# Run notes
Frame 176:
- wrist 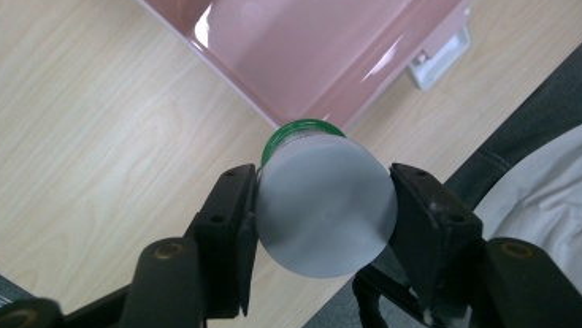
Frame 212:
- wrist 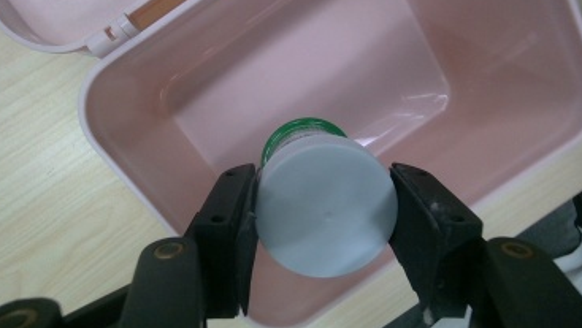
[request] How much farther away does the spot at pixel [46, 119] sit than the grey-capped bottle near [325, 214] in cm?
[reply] 16.0
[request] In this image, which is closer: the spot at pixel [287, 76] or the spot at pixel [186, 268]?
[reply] spot at pixel [186, 268]
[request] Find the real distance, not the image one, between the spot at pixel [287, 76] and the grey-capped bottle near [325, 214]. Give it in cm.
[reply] 19.6
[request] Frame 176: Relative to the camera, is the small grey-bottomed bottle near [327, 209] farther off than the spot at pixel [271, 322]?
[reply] Nope.
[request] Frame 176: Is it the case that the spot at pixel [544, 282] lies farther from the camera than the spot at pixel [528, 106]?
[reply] Nope.
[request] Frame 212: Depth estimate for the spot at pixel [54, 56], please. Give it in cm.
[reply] 24.6
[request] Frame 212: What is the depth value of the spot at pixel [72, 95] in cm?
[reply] 25.4
